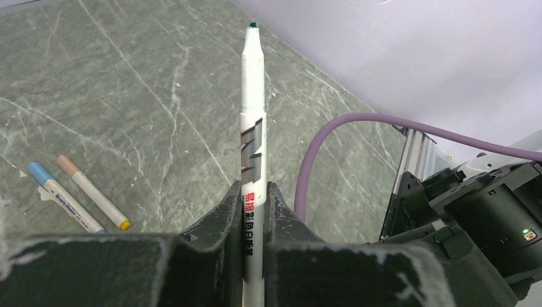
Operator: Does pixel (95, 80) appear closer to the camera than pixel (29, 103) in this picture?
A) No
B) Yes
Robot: A
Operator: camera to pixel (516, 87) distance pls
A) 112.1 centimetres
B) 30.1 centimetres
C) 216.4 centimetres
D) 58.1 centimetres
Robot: D
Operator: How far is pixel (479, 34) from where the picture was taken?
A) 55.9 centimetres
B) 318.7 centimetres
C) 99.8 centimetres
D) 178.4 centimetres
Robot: A
